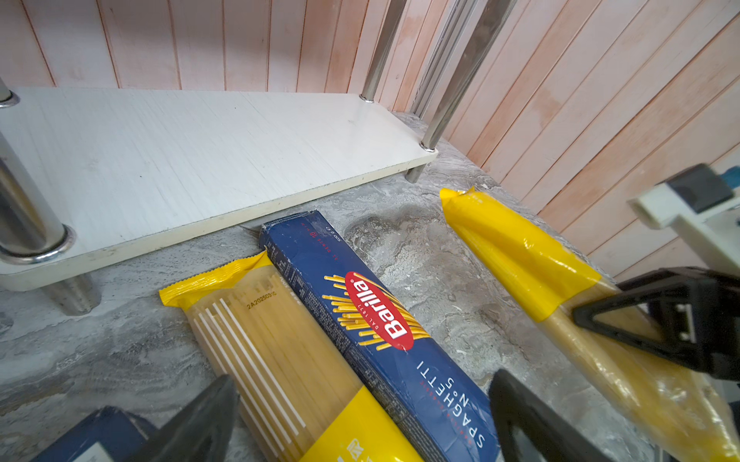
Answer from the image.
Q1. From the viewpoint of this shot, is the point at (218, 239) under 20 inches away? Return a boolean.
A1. true

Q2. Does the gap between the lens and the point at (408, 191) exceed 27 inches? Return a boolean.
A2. false

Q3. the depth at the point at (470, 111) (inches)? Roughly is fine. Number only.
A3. 29

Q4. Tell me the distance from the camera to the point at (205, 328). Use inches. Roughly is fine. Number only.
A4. 8

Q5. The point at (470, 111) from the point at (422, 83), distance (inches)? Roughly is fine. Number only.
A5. 6

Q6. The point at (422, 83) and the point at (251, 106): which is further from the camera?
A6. point at (422, 83)

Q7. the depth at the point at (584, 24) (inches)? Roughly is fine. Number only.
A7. 21

